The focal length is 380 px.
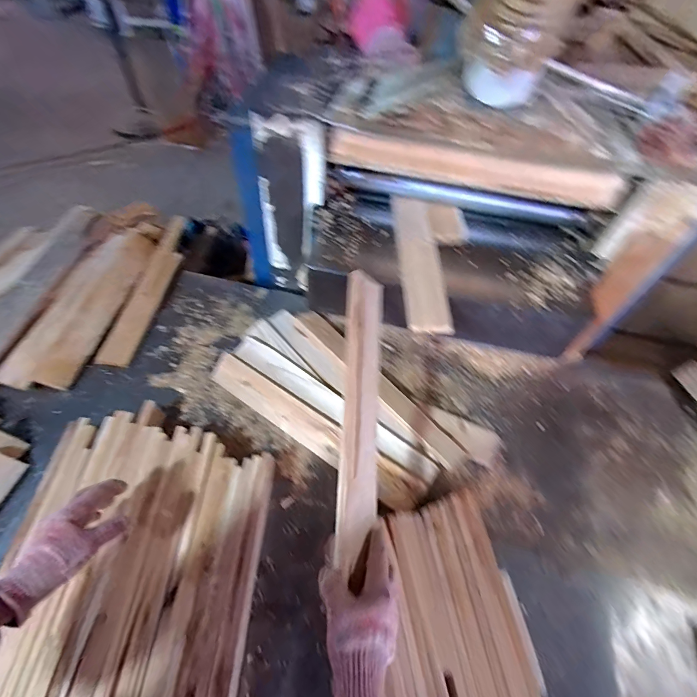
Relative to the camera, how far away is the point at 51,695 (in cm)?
49.1

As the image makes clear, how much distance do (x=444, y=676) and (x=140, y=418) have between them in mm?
637

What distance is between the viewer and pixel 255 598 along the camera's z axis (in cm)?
61.5

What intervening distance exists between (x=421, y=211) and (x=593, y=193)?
0.991 ft

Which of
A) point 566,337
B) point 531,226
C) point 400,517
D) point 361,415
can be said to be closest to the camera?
point 361,415

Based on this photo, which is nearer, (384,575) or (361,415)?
(384,575)

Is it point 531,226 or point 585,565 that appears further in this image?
point 531,226

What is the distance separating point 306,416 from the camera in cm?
78.4

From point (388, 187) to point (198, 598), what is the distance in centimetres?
81.4

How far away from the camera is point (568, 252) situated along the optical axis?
2.509ft

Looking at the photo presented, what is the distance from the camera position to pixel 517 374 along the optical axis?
2.956 feet

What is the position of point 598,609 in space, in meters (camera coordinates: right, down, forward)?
(0.420, 0.439, 0.644)

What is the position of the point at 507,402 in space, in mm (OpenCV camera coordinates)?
(357, 121, 859)

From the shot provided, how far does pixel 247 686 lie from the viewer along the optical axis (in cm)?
55.6

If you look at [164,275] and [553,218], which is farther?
[164,275]

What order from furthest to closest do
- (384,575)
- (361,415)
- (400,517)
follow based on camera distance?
(400,517) → (361,415) → (384,575)

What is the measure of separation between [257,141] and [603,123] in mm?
631

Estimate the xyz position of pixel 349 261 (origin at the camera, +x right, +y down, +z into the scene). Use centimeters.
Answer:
(0.2, -16.6, 73.4)

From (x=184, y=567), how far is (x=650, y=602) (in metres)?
0.774

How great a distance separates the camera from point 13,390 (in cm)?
78.9

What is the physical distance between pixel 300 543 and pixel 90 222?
0.955 m

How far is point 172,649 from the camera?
52.4 centimetres

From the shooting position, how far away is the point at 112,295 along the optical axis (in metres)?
0.903
